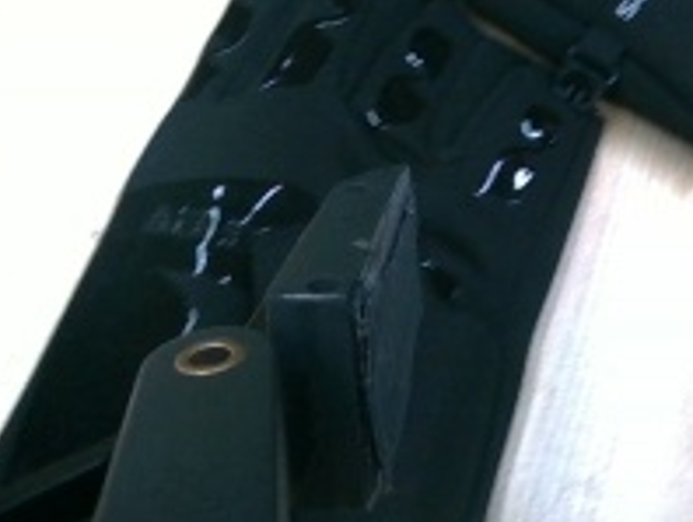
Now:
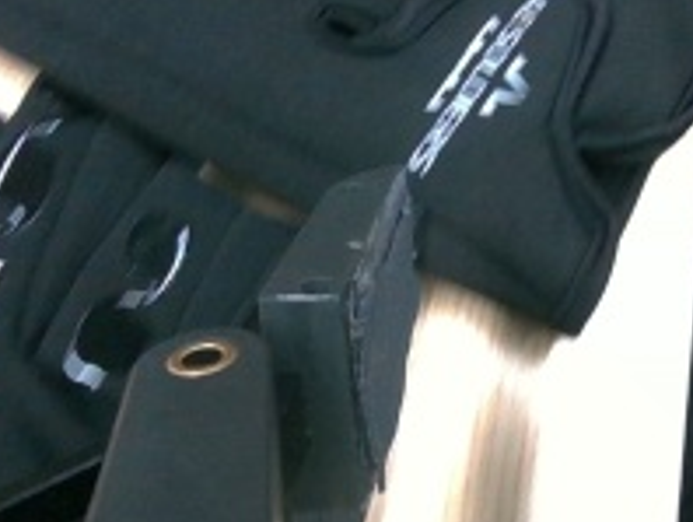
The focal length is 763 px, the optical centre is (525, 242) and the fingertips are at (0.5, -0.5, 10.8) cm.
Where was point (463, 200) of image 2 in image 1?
[653, 45]
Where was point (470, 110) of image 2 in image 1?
out of view
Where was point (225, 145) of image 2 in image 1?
out of view
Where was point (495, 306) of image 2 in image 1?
[662, 134]
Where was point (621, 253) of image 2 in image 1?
out of view
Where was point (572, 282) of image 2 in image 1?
out of view
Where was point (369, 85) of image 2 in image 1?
out of view
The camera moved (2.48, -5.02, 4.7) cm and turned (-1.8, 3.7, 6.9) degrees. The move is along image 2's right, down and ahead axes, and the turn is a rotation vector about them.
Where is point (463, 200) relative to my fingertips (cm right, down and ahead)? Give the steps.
Same point in image 1: (653, 45)
Lens distortion: small
Without the rotation = (653, 45) rotated by (1.8, -3.7, -6.9) degrees = (578, 10)
Parallax in y = 10 − 200 = -190 px
Pixels from centre = 10 − 242 = -232 px
Depth = (focal length × move down − pixels from centre × move ahead) / parallax = (763 × (-5.02) − (-232) × 4.7) / (-190) = (-3830.26 − (-1090.4)) / (-190) = -2739.86 / (-190) = 14.4 cm
Right of the camera = (x − centre x) × depth / focal length = (463 − 525) × 14.4 / 763 = -1.2 cm
Down from the camera = (y − centre y) × depth / focal length = (200 − 242) × 14.4 / 763 = -0.8 cm
Offset = (right, down, depth) − fingertips = (-1.2, -0.8, 14.4) − (0.5, -0.5, 10.8) = (-1.7, -0.3, 3.6) cm
Would the fingertips close on that exact spot? no
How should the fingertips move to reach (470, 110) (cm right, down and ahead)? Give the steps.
Same point in image 1: out of view, so can't triangulate
Depth ≈ 14.9 cm
Right of the camera = (x − centre x) × depth / focal length = (470 − 525) × 14.9 / 763 = -1.1 cm
Down from the camera = (y − centre y) × depth / focal length = (110 − 242) × 14.9 / 763 = -2.6 cm
Offset = (right, down, depth) − fingertips = (-1.1, -2.6, 14.9) − (0.5, -0.5, 10.8) = (-1.6, -2.1, 4.1) cm
Would the fingertips close on that exact spot? no
